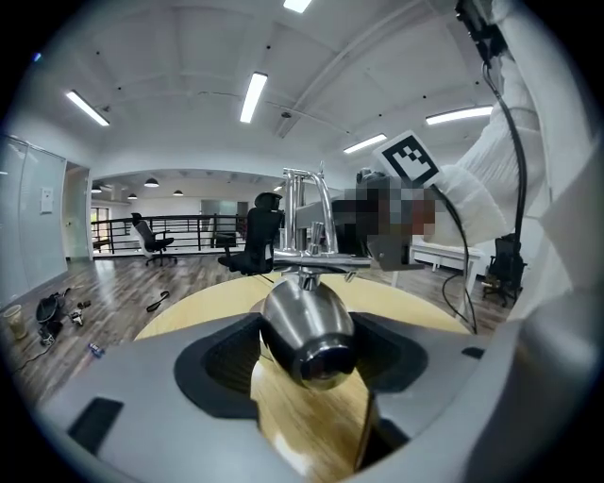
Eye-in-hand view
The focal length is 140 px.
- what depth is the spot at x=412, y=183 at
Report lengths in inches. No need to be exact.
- Somewhere near 5 inches.
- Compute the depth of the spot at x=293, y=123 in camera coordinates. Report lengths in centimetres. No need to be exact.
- Maybe 289 centimetres.
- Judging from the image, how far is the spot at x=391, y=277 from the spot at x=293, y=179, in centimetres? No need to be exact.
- 277 centimetres or so.
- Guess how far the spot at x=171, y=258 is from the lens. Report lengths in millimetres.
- I'd say 2554 millimetres.
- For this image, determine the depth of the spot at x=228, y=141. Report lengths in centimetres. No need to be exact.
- Estimated at 300 centimetres.
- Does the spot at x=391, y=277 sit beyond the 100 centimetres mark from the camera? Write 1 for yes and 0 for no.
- 1
